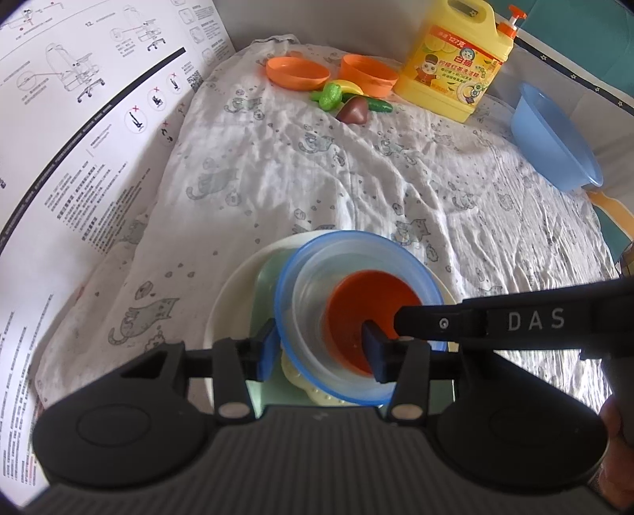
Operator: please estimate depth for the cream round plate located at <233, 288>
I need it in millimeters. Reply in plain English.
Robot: The camera sees the cream round plate located at <233, 288> at a depth of 186 mm.
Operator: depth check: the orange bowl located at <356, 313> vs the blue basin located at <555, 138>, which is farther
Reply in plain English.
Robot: Ranking the orange bowl located at <356, 313> and the blue basin located at <555, 138> by depth, the farther comes out as the blue basin.
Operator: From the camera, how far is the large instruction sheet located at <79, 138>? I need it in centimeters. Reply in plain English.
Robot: Looking through the camera, the large instruction sheet located at <79, 138> is about 19.0 cm away.
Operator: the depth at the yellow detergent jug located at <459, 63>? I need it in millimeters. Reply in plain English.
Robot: The estimated depth of the yellow detergent jug located at <459, 63> from the camera is 351 mm.
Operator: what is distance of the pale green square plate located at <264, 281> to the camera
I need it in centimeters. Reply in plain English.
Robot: The pale green square plate located at <264, 281> is at a depth of 19.5 cm.
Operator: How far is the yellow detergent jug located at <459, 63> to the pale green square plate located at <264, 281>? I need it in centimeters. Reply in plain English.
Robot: Between the yellow detergent jug located at <459, 63> and the pale green square plate located at <264, 281>, the distance is 43.5 cm.
